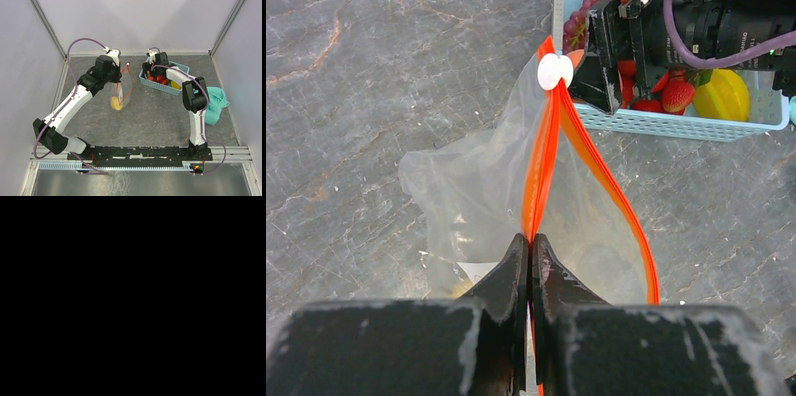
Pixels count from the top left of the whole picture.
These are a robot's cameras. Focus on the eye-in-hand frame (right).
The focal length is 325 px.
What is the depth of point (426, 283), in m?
0.379
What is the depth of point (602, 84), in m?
0.315
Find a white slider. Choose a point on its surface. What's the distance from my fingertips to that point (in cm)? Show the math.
Where the fingertips would meet: pixel (531, 239), depth ≈ 14.9 cm
White slider: pixel (555, 72), depth ≈ 14.5 cm
Forward = object depth − fingertip depth = 14.5 − 14.9 = -0.4 cm
Right of the fingertips ≈ 1.1 cm
Down from the fingertips ≈ -7.6 cm
Straight-line distance = √(forward² + right² + down²) = √((-0.4)² + 1.1² + (-7.6)²) = 7.7 cm
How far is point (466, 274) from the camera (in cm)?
39.3
